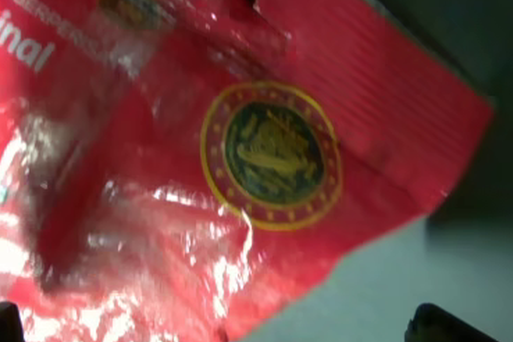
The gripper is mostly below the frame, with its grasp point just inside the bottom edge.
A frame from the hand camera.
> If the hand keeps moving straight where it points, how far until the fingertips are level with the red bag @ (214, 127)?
12 mm
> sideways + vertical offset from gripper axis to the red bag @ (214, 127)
right by 2 mm / up by 41 mm
